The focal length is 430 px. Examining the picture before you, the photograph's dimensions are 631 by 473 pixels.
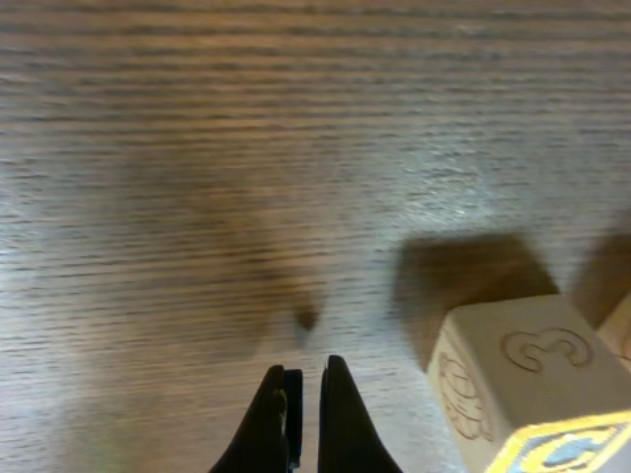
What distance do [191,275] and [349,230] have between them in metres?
0.031

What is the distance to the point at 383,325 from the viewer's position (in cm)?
10.1

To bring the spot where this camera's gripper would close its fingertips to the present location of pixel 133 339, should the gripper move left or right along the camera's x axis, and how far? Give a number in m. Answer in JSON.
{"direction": "left", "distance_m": 0.034}

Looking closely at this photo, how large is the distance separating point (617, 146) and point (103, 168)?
90 millimetres

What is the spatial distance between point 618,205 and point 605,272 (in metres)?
0.021

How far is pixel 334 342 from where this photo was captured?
0.102 metres

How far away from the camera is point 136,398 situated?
0.103m

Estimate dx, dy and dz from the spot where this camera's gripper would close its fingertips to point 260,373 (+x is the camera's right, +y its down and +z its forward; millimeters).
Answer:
(-8, 0, 10)

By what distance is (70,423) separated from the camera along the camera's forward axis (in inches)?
4.15

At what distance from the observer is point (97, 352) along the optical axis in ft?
0.298

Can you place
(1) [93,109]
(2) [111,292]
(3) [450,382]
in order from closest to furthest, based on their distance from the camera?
(1) [93,109]
(2) [111,292]
(3) [450,382]

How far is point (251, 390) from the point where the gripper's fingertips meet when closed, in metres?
0.019

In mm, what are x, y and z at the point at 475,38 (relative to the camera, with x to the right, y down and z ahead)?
(23, -29, 63)

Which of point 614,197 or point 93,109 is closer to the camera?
point 93,109

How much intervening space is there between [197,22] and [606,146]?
0.242 feet

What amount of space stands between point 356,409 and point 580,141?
61 millimetres

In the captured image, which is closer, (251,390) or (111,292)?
(111,292)

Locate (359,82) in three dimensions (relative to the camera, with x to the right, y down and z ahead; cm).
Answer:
(0.6, -2.3, 6.4)

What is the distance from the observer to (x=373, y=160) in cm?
7.3

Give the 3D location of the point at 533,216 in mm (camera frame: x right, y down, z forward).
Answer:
(44, -4, 88)

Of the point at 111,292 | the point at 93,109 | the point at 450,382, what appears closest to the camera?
the point at 93,109

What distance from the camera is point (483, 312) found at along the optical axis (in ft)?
0.326

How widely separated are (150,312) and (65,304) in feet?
0.053

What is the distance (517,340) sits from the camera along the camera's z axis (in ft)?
0.302

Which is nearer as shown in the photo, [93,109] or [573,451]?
[93,109]

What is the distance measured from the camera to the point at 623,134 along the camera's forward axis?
0.079m

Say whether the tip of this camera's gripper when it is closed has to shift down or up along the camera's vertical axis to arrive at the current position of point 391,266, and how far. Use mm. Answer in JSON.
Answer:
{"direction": "up", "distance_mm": 28}
